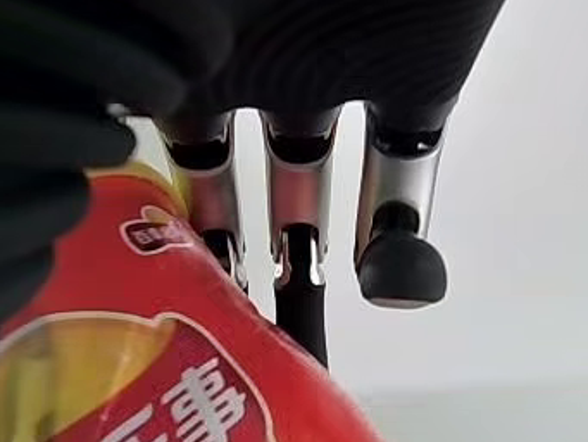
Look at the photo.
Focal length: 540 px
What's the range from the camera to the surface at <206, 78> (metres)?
0.072 m.
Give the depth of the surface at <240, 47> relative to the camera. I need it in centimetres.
7.4 cm.
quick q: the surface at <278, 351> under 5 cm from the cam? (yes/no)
No.
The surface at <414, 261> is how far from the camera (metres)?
0.130 m.
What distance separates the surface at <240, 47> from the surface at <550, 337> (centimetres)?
55.3 cm.
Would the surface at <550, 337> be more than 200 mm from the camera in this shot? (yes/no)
Yes.
